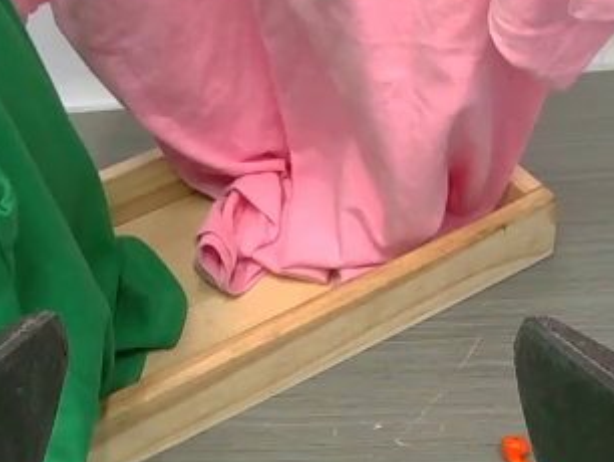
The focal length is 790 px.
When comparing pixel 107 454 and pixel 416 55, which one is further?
pixel 107 454

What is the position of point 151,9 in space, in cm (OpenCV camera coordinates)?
(-9.9, -14.1, 50.1)

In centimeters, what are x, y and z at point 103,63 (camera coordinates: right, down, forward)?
(-13.9, -11.4, 53.5)

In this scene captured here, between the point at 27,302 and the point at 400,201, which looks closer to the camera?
the point at 27,302

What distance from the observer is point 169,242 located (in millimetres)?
618

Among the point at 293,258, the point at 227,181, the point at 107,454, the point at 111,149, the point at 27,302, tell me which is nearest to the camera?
the point at 27,302

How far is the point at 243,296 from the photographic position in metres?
0.568

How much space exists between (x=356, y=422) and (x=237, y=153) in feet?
0.743

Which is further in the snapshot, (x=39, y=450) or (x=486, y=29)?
(x=486, y=29)

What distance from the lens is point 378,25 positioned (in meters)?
0.430

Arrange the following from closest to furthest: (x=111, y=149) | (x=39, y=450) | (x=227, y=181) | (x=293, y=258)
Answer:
(x=39, y=450)
(x=293, y=258)
(x=227, y=181)
(x=111, y=149)

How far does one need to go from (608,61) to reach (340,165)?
31.2cm

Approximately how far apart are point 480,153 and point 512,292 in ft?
0.375

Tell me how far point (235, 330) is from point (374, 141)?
16.5 centimetres

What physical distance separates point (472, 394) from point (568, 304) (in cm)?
9.7

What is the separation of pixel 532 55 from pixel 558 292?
203 mm

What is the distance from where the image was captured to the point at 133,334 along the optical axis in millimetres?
535

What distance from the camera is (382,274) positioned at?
1.633 feet

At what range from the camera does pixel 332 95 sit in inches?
20.22

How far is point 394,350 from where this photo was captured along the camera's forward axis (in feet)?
1.695

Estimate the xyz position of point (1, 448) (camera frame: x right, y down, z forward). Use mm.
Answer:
(-47, 34, 120)

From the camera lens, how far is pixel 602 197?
589mm

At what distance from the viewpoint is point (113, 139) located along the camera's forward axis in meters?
0.753
